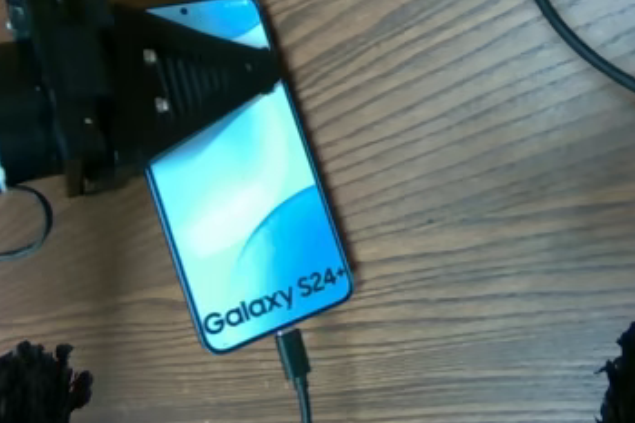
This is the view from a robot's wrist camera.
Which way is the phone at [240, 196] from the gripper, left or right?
Left.
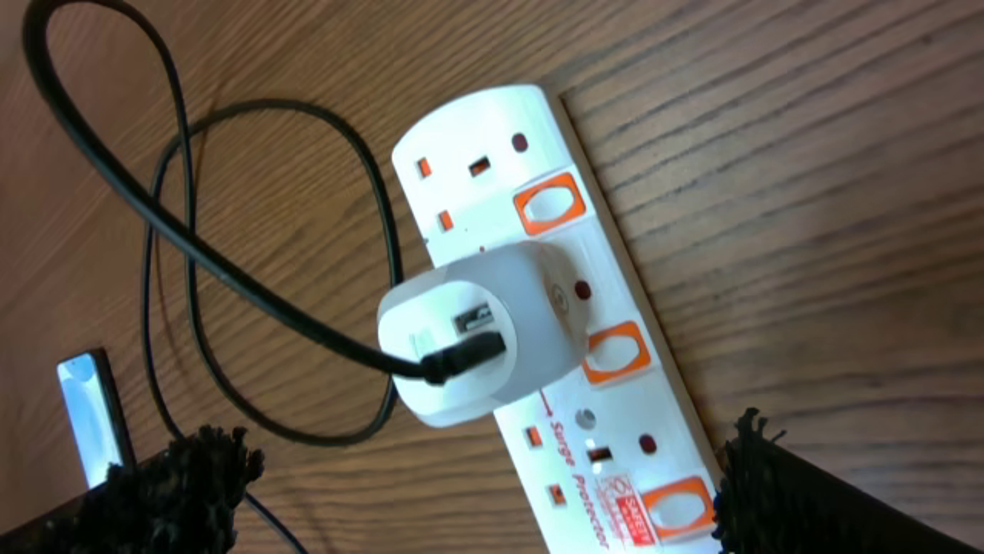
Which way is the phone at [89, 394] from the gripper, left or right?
Left.
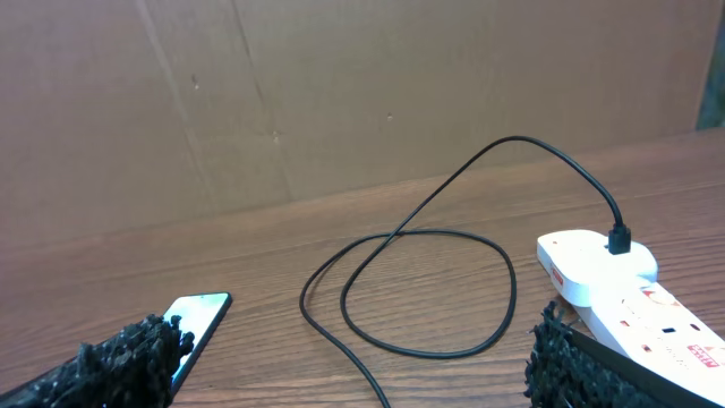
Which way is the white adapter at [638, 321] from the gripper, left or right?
Right.
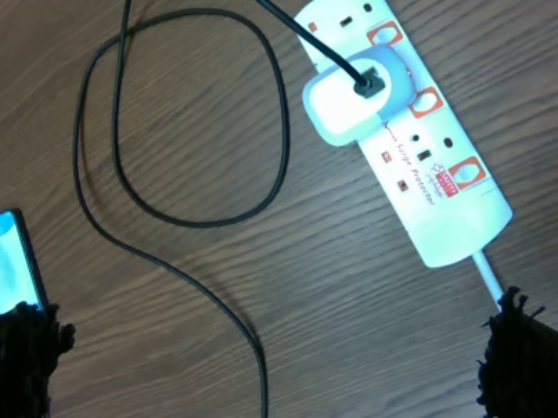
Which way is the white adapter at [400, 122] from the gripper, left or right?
Right.
